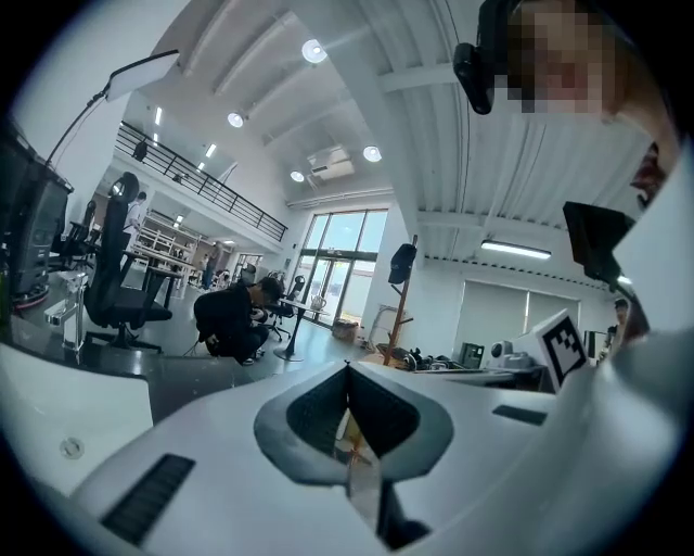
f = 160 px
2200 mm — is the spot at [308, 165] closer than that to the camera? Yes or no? no
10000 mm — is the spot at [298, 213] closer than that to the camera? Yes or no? yes
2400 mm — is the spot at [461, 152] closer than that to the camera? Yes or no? yes
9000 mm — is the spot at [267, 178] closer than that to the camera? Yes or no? yes
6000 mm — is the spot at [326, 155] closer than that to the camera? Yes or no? yes
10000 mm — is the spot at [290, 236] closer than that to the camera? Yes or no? yes
